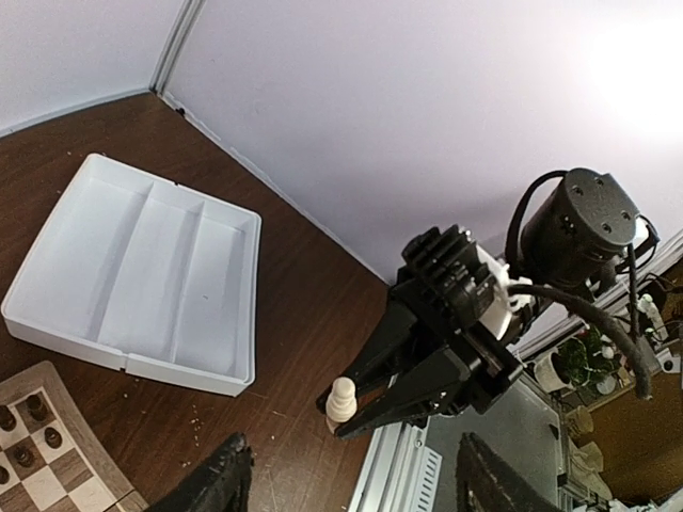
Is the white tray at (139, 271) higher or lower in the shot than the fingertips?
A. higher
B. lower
A.
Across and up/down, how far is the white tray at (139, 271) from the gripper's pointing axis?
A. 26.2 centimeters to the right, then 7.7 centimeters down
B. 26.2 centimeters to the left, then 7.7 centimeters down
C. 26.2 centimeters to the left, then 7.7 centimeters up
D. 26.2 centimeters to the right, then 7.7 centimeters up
B.
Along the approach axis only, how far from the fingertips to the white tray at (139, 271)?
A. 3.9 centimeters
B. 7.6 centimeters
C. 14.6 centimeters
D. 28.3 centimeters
D.
